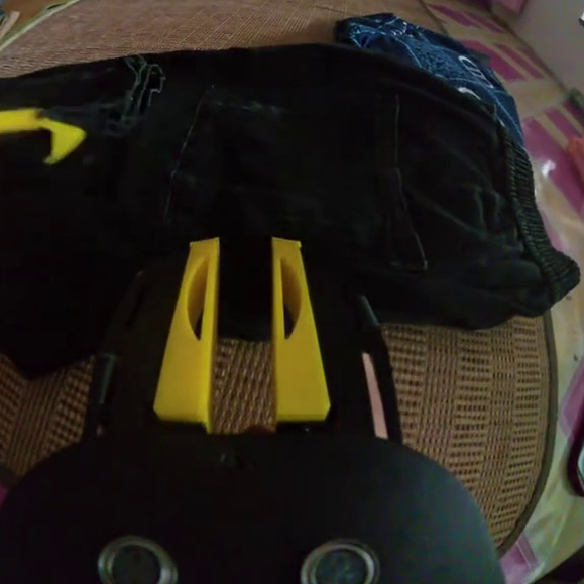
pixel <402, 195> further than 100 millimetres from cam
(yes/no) yes
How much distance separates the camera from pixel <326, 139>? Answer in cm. Roughly 25.3 centimetres from the viewpoint.
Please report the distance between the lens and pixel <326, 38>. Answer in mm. The depth is 398 millimetres.
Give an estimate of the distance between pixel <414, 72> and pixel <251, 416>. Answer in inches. approx 16.7 inches
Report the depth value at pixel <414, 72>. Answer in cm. Maybe 28.8 centimetres.
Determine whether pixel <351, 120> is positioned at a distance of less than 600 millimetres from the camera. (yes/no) yes
